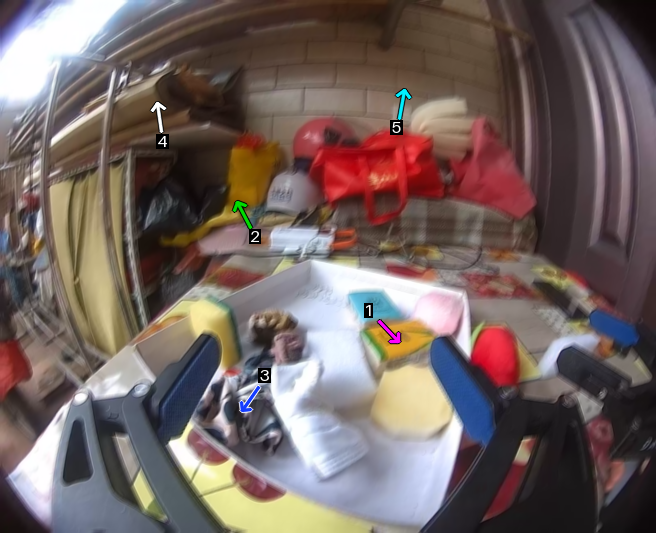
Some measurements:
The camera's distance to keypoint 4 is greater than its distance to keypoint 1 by 0.243 m.
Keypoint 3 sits 0.140 m from the camera.
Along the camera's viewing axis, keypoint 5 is 0.870 m out.
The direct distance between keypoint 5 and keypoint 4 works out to 0.965 m.
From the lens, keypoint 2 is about 0.871 m away.
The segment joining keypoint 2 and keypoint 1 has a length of 0.818 m.
